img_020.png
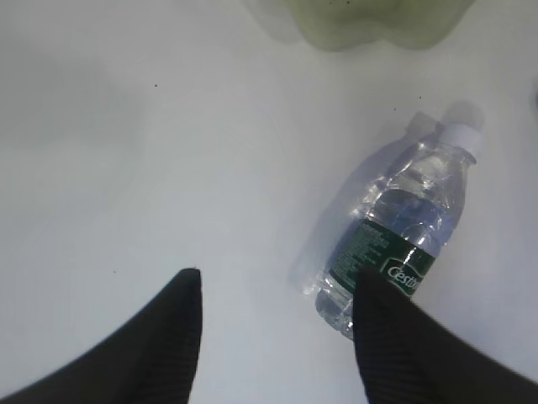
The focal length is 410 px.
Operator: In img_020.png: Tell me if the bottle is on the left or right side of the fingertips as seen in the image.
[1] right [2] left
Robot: 1
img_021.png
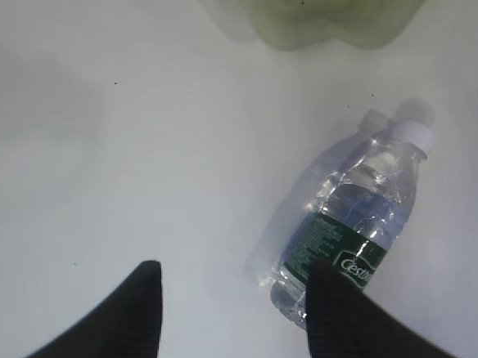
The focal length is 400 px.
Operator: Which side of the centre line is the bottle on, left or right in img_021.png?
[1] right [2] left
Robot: 1
